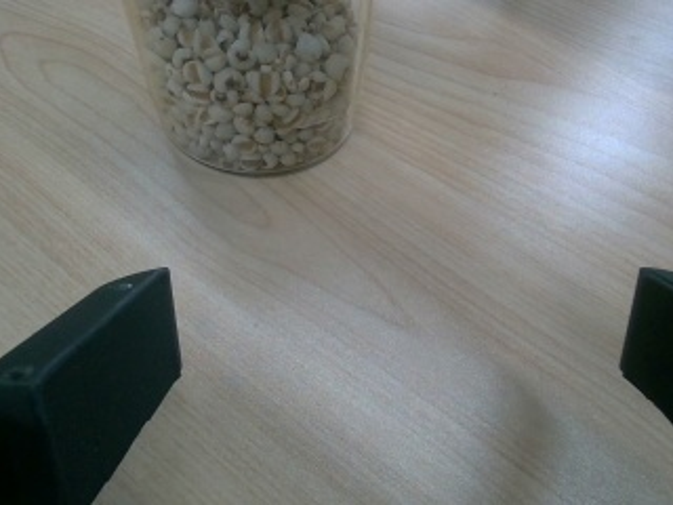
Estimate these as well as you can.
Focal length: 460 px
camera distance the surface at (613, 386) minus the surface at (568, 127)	-5 centimetres.
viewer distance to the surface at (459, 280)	13 centimetres.
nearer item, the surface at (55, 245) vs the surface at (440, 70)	The surface at (55, 245).
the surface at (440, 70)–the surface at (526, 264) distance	9 centimetres.
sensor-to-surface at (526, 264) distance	13 centimetres.
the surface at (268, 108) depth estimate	13 centimetres.
